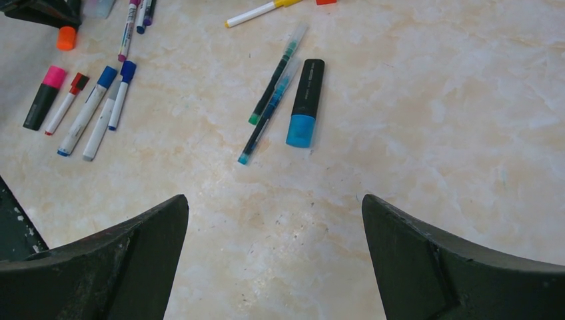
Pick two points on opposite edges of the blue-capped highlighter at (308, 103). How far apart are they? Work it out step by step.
True size ~ 2.5 cm
Opposite edges: (295, 100), (317, 105)
Apparent size = sqrt((317 - 295)**2 + (105 - 100)**2) = 23 px
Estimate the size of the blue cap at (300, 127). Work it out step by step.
True size ~ 3.5 cm
Opposite edges: (297, 146), (304, 114)
Apparent size = sqrt((304 - 297)**2 + (146 - 114)**2) = 33 px
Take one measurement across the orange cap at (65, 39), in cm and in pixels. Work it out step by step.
True size ~ 4.0 cm
Opposite edges: (64, 50), (68, 26)
Apparent size = sqrt((68 - 64)**2 + (50 - 26)**2) = 24 px
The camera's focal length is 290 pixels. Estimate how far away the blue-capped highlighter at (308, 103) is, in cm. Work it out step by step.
Distance from the camera = focal length * true size / apparent size = 290 * 2.5 / 23 = 31.5 cm
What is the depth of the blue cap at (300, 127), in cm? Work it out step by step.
Distance from the camera = focal length * true size / apparent size = 290 * 3.5 / 33 = 30.8 cm
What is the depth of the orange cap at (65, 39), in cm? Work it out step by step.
Distance from the camera = focal length * true size / apparent size = 290 * 4.0 / 24 = 48.3 cm
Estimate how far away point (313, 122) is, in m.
0.312
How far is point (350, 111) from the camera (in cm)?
31.5
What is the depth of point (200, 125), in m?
0.363
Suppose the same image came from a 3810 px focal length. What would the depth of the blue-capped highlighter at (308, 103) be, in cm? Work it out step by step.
Distance from the camera = focal length * true size / apparent size = 3810 * 2.5 / 23 = 414.1 cm
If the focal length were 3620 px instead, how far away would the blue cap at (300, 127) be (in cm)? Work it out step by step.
Distance from the camera = focal length * true size / apparent size = 3620 * 3.5 / 33 = 383.9 cm
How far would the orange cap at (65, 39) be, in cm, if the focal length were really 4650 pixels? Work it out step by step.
Distance from the camera = focal length * true size / apparent size = 4650 * 4.0 / 24 = 775.0 cm
